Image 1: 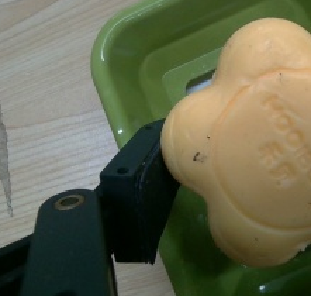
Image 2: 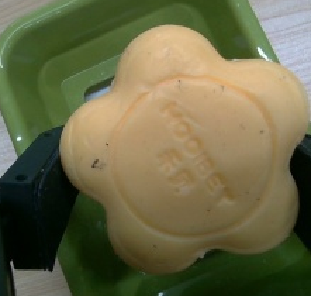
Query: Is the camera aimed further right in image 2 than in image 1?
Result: yes
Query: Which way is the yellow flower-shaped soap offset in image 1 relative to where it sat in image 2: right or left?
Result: right
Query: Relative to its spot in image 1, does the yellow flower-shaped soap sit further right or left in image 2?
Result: left
